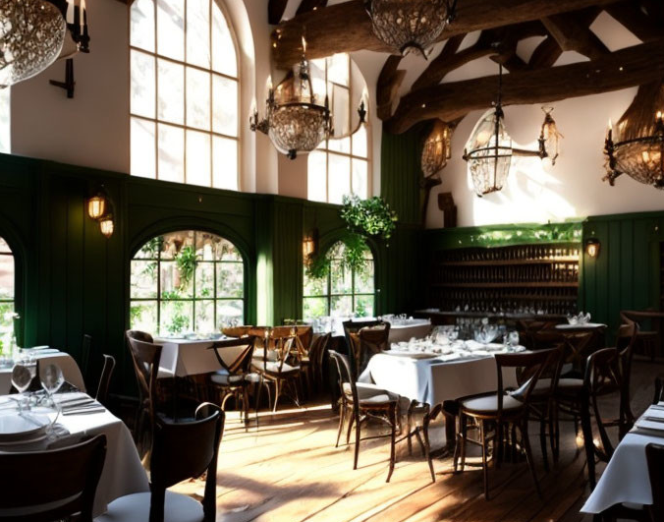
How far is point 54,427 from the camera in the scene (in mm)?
2683

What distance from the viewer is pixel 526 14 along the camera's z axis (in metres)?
7.40

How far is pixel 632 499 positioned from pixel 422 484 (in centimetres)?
236

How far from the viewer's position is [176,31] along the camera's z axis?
8.15 meters

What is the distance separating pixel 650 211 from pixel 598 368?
7418 millimetres

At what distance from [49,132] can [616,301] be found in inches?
379

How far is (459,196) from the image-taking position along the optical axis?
13082mm

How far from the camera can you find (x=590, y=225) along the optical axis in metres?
11.6

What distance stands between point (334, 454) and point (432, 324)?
264 inches

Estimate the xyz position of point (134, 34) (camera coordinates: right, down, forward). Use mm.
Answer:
(-2432, -2776, 7613)

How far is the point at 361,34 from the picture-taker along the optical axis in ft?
26.3

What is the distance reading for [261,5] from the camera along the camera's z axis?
900cm

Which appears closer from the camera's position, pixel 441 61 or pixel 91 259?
pixel 91 259

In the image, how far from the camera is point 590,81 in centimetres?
938

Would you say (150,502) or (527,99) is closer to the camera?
(150,502)

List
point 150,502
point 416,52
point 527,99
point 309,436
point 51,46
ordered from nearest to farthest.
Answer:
point 150,502
point 51,46
point 416,52
point 309,436
point 527,99

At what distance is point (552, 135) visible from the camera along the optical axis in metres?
10.2

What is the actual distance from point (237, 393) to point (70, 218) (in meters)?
2.59

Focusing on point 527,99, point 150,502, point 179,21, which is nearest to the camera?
point 150,502

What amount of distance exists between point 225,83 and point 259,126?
306cm

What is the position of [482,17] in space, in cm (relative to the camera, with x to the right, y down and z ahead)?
(182, -294, 754)

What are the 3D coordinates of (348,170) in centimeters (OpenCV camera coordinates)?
(28, -160, 1106)

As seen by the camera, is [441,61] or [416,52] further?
[441,61]
